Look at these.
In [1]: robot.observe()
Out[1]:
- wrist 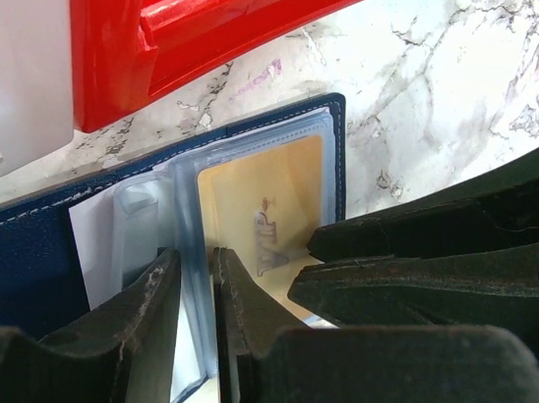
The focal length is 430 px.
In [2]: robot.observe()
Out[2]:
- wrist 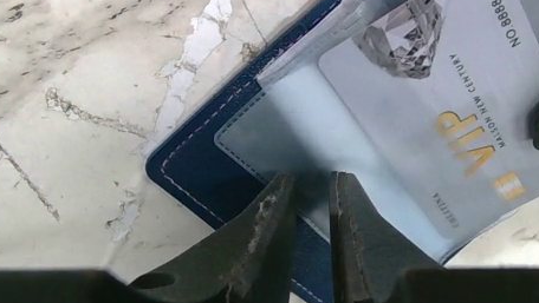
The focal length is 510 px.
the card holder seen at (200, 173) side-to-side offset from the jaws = Left by 31 millimeters.
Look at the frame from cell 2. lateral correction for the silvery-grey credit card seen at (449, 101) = Right.
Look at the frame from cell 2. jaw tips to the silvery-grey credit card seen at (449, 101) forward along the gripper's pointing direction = 18 millimeters.
